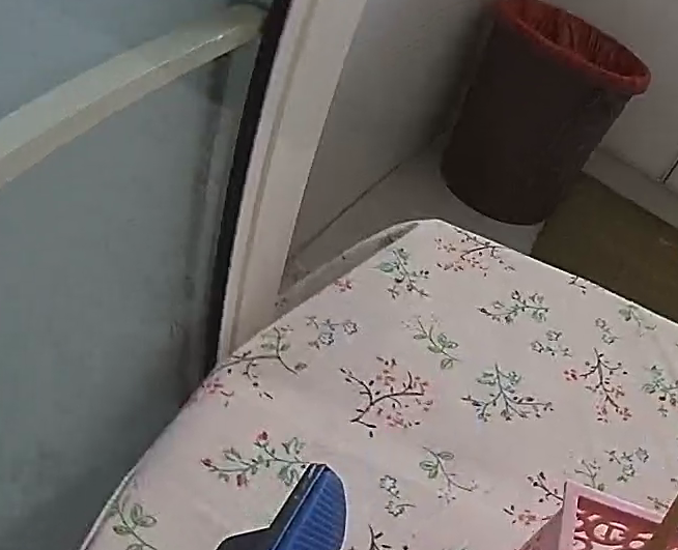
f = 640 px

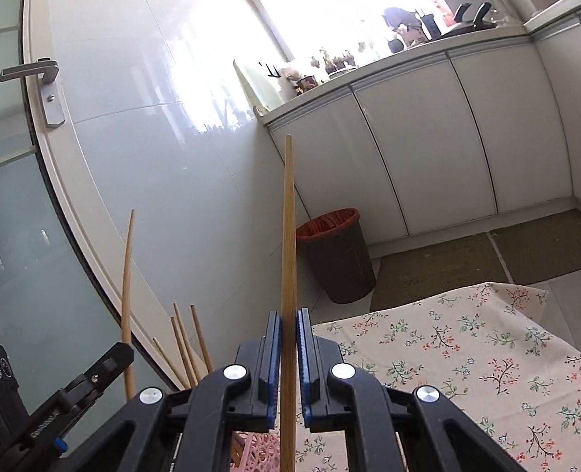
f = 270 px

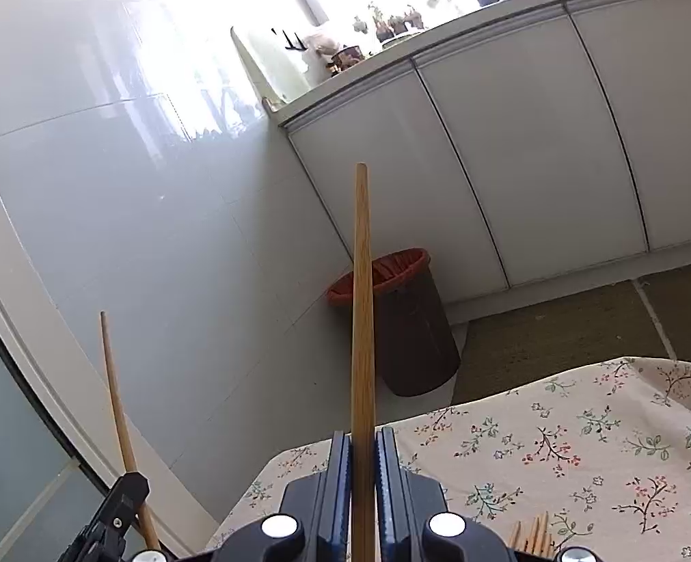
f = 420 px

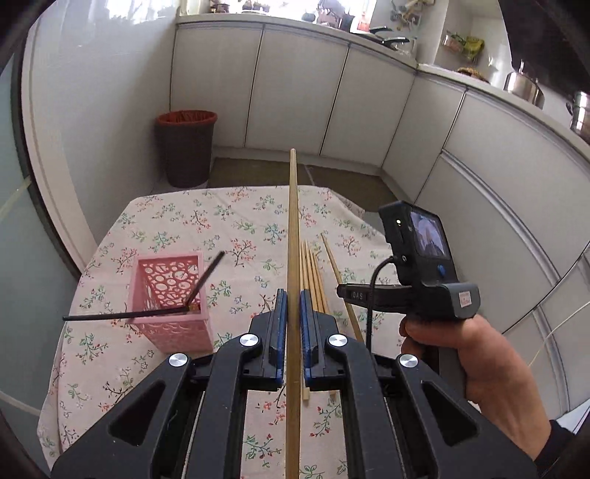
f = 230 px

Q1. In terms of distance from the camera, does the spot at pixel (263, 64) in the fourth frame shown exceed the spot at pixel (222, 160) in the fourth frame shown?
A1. No

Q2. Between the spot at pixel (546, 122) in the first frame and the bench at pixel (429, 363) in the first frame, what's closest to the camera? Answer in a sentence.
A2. The bench at pixel (429, 363) in the first frame is closer to the camera.

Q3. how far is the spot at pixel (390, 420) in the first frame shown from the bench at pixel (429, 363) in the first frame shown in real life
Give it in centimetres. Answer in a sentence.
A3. That's roughly 5.3 centimeters.

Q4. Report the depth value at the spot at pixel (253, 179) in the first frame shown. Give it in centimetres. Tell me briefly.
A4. About 29.8 centimeters.

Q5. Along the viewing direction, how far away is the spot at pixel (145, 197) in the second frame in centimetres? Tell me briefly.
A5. About 58.6 centimeters from the camera.

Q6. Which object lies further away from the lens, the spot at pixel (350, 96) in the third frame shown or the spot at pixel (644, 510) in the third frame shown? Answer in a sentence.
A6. The more distant is the spot at pixel (350, 96) in the third frame shown.

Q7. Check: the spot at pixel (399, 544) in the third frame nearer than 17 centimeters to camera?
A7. Yes

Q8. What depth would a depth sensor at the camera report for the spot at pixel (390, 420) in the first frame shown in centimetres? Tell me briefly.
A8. Somewhere near 35.2 centimeters.

